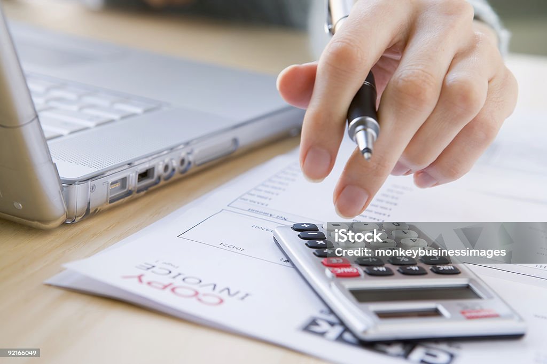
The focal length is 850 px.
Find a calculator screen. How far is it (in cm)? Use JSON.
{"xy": [415, 294], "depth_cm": 38.9}
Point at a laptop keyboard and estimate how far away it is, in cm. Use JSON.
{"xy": [80, 106], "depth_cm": 55.3}
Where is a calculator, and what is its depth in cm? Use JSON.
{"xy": [396, 283], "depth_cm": 39.4}
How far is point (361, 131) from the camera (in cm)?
39.9
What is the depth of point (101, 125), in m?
0.524
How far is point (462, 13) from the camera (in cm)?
46.5
